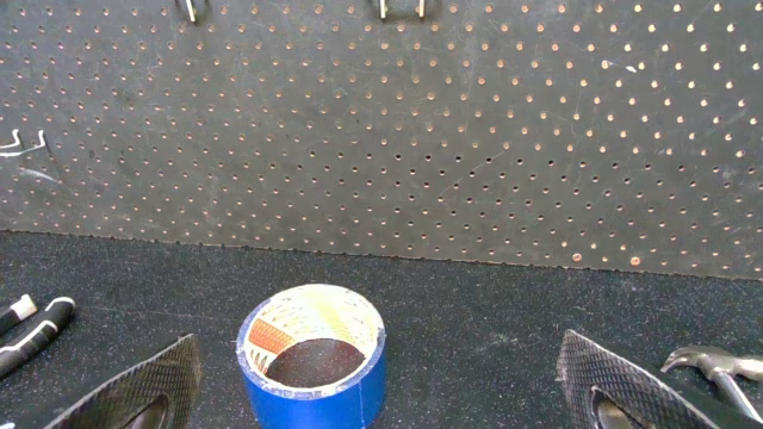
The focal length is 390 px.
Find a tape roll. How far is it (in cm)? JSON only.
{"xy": [316, 311], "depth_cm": 28.3}
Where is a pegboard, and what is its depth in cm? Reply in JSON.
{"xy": [502, 131], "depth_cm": 31.5}
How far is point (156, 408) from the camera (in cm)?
8.1
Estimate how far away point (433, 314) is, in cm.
31.7
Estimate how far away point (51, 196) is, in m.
0.407
